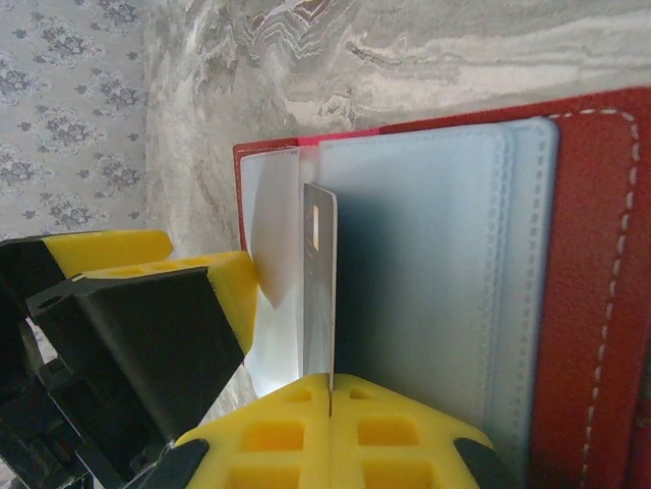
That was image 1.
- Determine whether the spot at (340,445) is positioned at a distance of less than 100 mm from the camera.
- yes
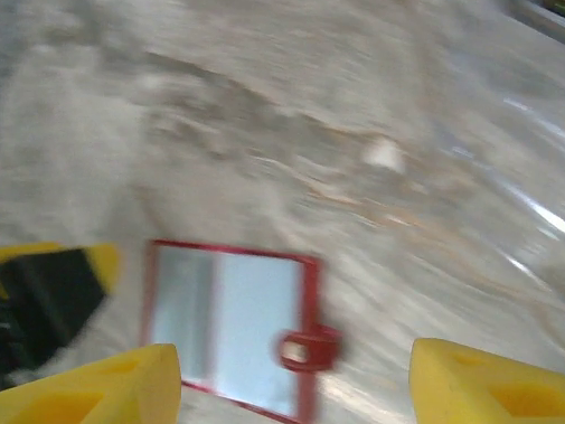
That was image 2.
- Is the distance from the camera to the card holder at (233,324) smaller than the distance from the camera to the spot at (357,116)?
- no
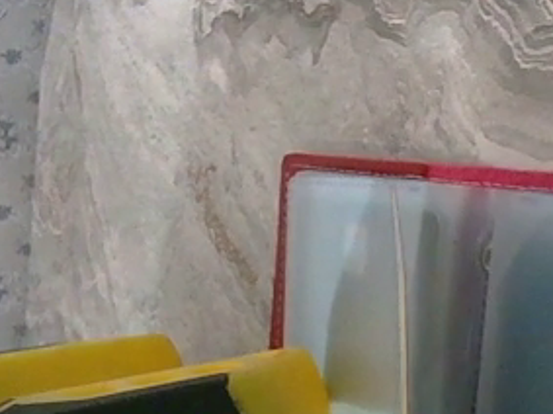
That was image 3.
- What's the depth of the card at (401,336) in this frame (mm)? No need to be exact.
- approximately 125 mm
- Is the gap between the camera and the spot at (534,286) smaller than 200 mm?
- yes
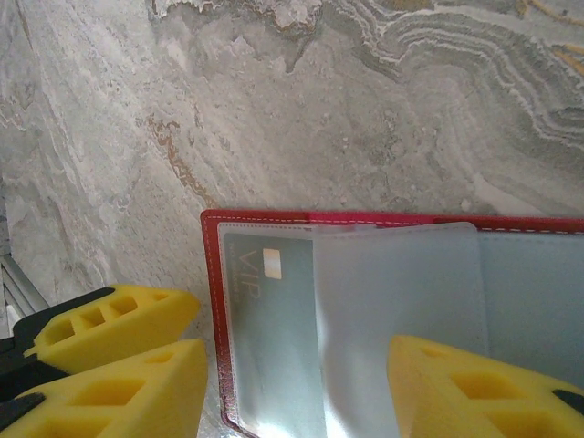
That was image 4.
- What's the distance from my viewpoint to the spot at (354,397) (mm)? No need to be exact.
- approximately 125 mm
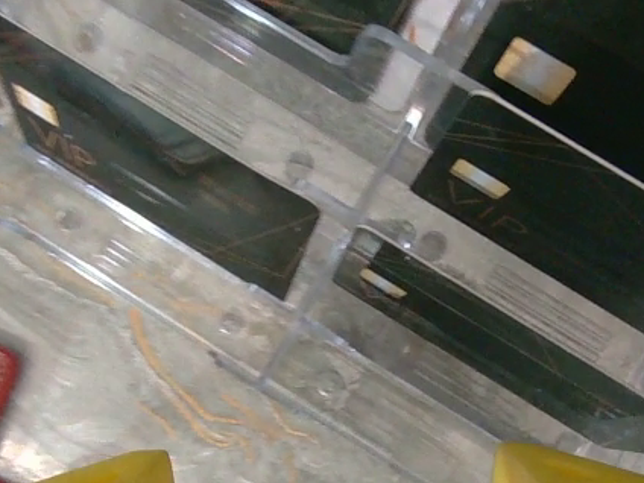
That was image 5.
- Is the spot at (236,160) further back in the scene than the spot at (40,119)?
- no
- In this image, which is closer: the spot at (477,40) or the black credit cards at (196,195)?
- the spot at (477,40)
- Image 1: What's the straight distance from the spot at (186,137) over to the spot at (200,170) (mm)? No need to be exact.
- approximately 54 mm
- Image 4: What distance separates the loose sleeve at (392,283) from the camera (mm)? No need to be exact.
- approximately 110 mm
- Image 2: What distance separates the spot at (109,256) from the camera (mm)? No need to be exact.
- approximately 286 mm
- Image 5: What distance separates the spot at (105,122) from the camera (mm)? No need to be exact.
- approximately 132 mm
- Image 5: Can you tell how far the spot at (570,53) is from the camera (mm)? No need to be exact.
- approximately 89 mm
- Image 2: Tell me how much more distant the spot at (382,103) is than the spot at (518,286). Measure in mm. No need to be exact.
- approximately 45 mm
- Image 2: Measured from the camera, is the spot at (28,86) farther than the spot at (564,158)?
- yes
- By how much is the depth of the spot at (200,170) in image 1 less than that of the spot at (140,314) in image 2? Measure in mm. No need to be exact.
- 94 mm
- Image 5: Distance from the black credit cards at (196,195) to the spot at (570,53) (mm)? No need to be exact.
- approximately 83 mm
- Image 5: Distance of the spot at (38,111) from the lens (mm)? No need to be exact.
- approximately 144 mm
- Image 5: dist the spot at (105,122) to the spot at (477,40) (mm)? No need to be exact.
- approximately 82 mm
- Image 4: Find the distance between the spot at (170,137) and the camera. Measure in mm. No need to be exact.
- approximately 175 mm
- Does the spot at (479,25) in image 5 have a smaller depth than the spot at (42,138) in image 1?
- yes
